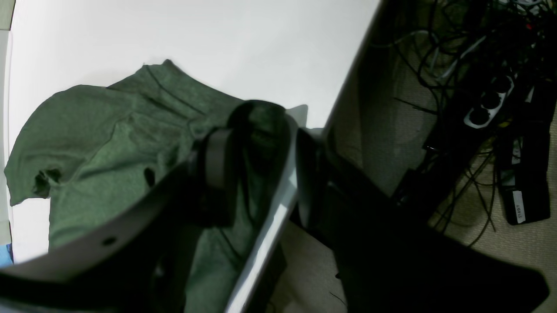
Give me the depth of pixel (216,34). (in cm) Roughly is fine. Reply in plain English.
The estimated depth of pixel (216,34) from the camera is 19cm.
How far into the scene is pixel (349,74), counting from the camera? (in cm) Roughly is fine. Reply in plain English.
Looking through the camera, pixel (349,74) is about 14cm away.
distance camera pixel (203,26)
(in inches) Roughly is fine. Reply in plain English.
Relative to the camera, pixel (203,26) sits at a depth of 8in.
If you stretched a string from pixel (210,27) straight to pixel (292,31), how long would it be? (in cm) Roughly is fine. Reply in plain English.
Measured in 3D, the distance from pixel (210,27) to pixel (292,31) is 8cm.
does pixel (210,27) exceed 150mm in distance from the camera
yes
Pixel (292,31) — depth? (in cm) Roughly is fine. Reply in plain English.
Pixel (292,31) is at a depth of 15cm.
